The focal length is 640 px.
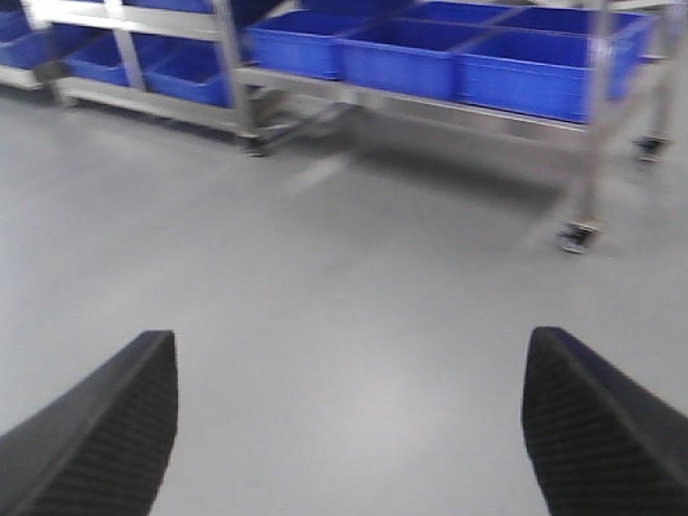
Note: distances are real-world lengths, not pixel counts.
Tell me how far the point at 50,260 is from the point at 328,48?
118.8 centimetres

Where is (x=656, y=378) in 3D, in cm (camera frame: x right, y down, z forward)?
(72.0, 27.8, 151.1)

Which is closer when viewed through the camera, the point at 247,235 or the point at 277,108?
the point at 247,235

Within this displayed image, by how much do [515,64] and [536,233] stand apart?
0.551 m

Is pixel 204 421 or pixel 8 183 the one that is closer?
pixel 204 421

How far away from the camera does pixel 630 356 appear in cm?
157.7

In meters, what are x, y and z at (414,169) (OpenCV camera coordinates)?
(0.279, -0.352, 2.532)

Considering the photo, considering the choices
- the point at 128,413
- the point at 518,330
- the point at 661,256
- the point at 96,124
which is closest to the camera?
the point at 128,413

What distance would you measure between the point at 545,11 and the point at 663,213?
0.817 m

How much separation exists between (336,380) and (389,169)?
1178 mm

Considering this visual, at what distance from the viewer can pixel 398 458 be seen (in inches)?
54.38

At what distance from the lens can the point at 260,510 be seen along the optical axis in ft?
4.281

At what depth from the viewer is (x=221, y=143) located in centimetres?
290.8

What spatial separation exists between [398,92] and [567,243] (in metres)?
0.739

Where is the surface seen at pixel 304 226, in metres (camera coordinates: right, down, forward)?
(-0.135, -0.108, 2.221)

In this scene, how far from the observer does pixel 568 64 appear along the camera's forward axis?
2039mm

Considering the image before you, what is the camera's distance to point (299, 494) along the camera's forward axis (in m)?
1.329

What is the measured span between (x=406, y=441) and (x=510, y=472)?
22.2cm

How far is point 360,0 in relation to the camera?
243.6 cm

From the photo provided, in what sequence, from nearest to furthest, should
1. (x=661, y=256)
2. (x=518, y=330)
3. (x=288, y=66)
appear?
(x=518, y=330) < (x=661, y=256) < (x=288, y=66)

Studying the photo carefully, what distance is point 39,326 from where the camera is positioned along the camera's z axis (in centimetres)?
185.7

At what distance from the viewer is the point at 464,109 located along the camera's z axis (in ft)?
6.457

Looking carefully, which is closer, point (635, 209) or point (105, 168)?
point (635, 209)
